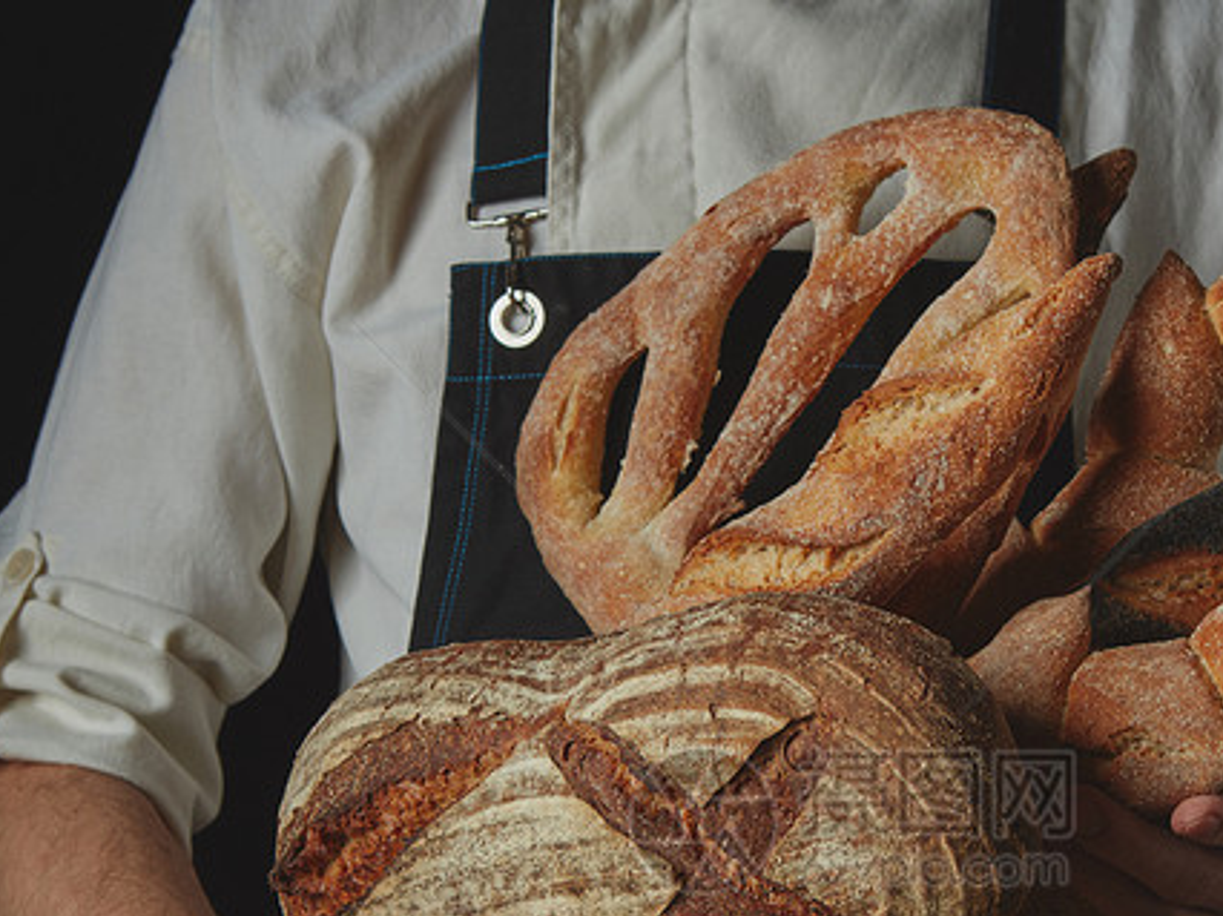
As far as I can tell, the round sourdough loaf at (670, 825) is 101cm from the camera.
Along the camera's viewing axis, the spot at pixel (193, 294) is 142cm out.
From the lens, the spot at pixel (67, 547) is about 141cm away.
From the viewpoint of this photo, the spot at pixel (888, 58) is 136cm away.
The camera is separated from the spot at pixel (426, 170) by 141cm.
Measured point to point, the round sourdough loaf at (670, 825) and the spot at pixel (67, 547) are 52cm apart.
